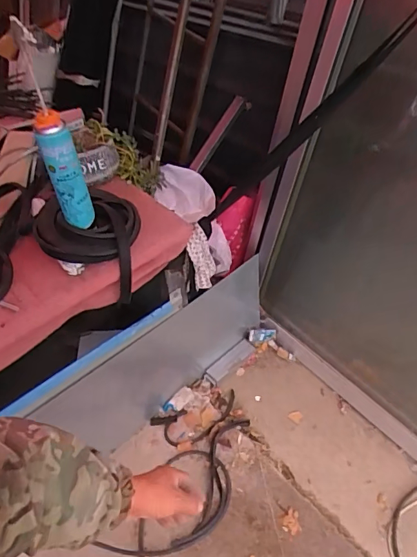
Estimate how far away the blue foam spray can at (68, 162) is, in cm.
90.6
